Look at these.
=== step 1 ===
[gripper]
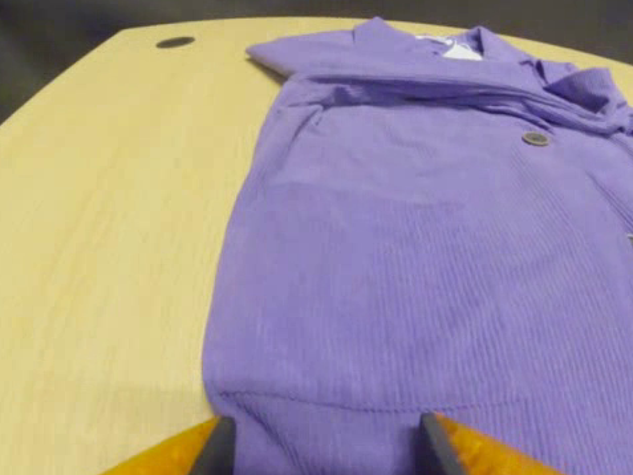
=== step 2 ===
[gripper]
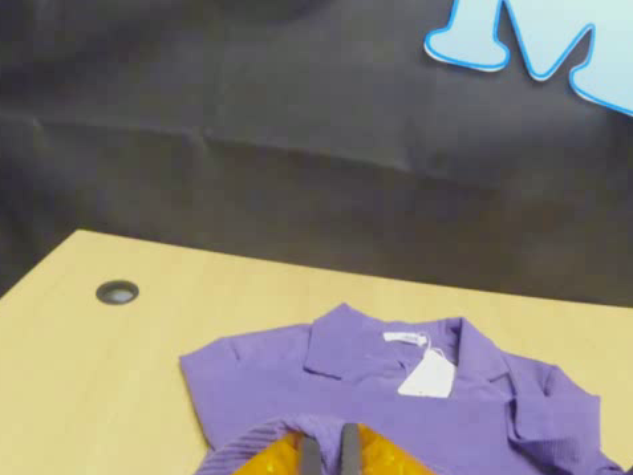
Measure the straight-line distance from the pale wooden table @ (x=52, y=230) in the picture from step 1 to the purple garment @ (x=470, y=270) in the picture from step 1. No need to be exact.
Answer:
10 inches
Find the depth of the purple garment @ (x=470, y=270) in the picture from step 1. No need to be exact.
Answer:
8 inches
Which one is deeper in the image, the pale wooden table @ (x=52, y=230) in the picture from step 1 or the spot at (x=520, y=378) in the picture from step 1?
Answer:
the pale wooden table @ (x=52, y=230) in the picture from step 1
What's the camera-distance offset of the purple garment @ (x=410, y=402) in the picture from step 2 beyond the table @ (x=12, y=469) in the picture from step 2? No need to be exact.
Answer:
6 inches
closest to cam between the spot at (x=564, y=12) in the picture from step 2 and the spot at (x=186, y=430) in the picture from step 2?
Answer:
the spot at (x=186, y=430) in the picture from step 2
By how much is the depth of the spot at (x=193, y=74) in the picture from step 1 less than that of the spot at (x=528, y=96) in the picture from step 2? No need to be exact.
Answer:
4 inches
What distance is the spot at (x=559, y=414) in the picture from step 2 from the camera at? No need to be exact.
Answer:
14 inches
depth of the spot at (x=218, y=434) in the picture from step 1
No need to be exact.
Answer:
5 inches
